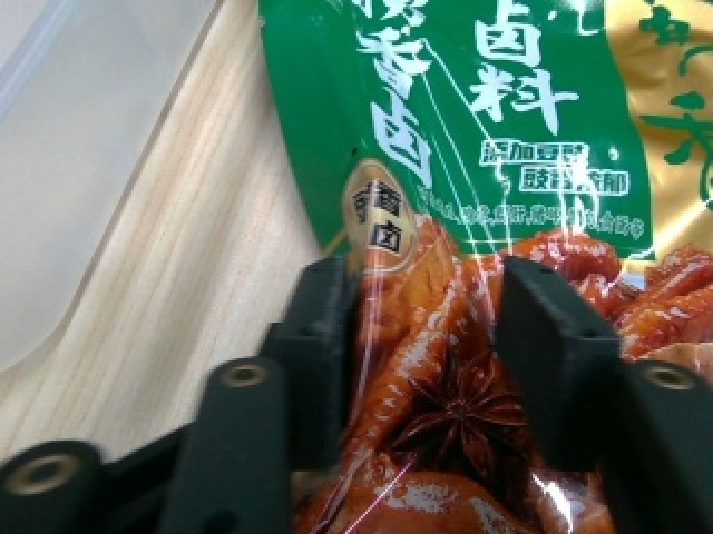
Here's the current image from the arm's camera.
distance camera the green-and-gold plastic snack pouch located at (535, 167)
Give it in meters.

0.112m

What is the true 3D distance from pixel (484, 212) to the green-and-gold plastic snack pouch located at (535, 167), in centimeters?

2.4cm

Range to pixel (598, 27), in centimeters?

14.1cm

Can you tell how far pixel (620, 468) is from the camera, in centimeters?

6.4cm

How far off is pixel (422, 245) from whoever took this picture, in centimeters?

9.3cm

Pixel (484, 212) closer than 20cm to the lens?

Yes

